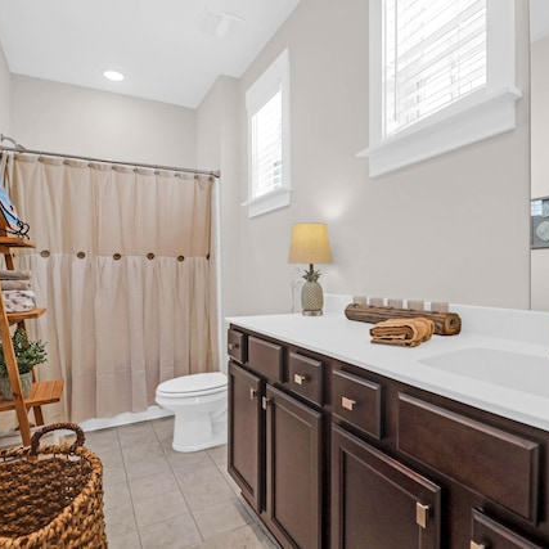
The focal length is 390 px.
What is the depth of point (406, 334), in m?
1.210
